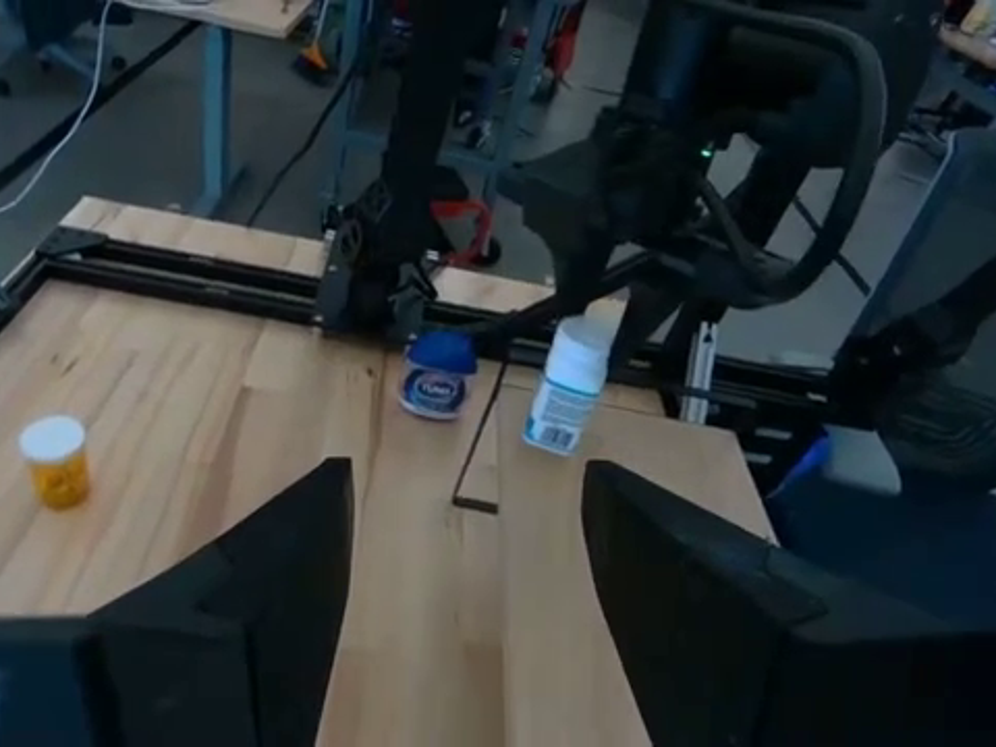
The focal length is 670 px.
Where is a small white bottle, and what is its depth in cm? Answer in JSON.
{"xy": [582, 345], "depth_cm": 42.2}
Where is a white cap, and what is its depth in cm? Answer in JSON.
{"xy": [50, 438], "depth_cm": 51.5}
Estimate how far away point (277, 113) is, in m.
3.538
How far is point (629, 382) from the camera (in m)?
0.817
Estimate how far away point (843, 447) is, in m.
0.838
